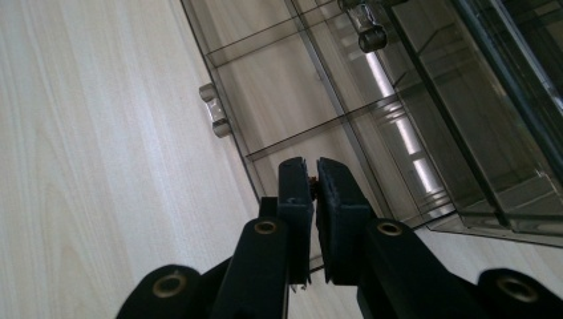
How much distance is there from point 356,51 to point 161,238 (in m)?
0.180

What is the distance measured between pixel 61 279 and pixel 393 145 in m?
0.230

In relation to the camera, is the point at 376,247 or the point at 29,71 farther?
the point at 29,71

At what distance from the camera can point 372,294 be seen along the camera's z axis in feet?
0.214

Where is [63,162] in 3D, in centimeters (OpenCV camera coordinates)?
(-14.9, 0.2, 19.6)

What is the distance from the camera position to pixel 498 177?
0.108m

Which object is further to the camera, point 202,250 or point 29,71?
point 29,71

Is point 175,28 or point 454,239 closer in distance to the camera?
point 454,239

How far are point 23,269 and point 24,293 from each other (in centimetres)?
1.5

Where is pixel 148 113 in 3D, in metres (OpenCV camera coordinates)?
(-0.092, -0.032, 0.199)

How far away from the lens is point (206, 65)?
201mm

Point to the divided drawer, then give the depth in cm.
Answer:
[299, 100], 19.5 cm

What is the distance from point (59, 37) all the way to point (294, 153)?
19.5cm

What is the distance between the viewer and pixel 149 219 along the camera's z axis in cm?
18.7

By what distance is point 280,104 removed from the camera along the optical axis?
19.5 centimetres

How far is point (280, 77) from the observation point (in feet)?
0.649

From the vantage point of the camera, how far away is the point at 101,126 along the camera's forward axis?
0.199 metres

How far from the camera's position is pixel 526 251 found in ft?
0.570
